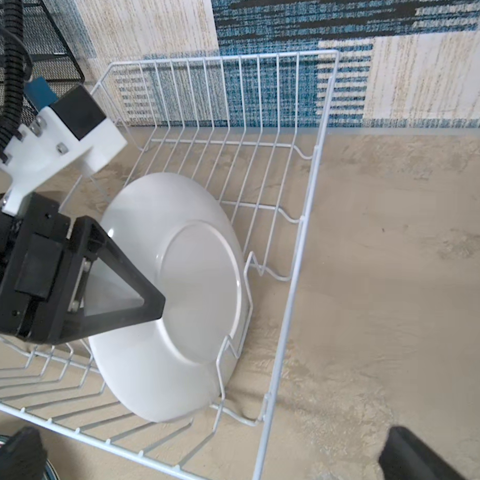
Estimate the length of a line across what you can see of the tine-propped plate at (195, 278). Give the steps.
Real size ≈ 18.8 cm
Edges: (157, 422), (184, 176)
Size in pixels = √((184 - 157)² + (422 - 176)²) = 247 px
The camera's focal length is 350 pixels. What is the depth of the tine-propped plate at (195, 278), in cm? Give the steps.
Depth = focal length × real size / size in pixels = 350 × 18.8 / 247 = 26.6 cm
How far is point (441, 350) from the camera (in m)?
0.329
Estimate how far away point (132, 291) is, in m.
0.242
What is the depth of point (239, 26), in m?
0.484
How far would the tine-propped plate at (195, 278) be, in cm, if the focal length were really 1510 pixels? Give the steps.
Depth = focal length × real size / size in pixels = 1510 × 18.8 / 247 = 114.9 cm
